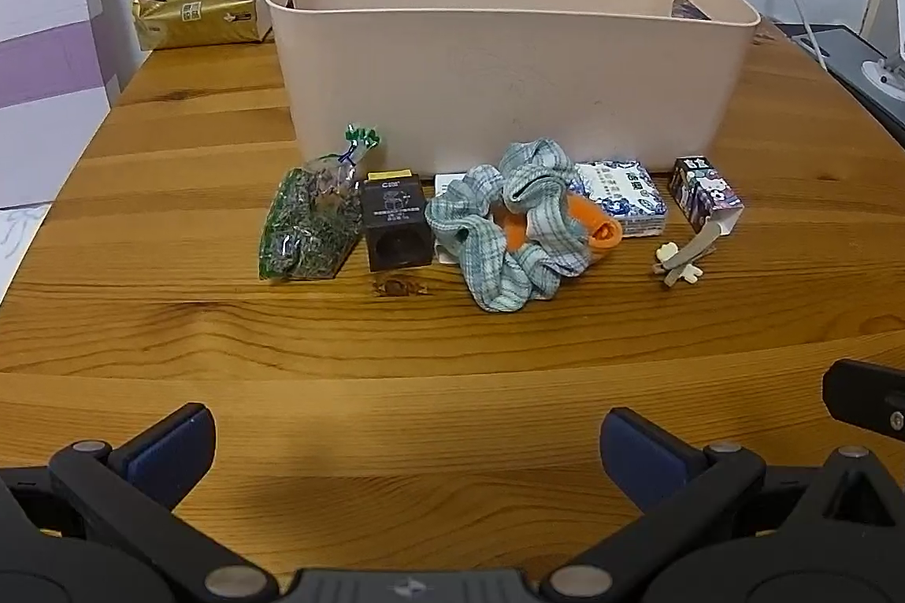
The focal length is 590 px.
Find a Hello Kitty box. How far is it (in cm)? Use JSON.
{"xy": [709, 194], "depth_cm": 31.1}
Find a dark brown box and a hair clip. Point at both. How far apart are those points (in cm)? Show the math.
Dark brown box: pixel (398, 223), depth ≈ 28.2 cm
Hair clip: pixel (684, 260), depth ≈ 29.2 cm
Offset in the image plane ≈ 15.3 cm
Depth offset = 29.2 - 28.2 = 1.0 cm
Distance = √(offset in the image plane² + depth offset²) = √(15.3² + 1.0²) = 15.3 cm
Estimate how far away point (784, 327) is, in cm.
26.9
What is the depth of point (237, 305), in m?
0.287
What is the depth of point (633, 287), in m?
0.292
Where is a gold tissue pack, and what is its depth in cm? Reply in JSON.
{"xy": [199, 8], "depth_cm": 48.3}
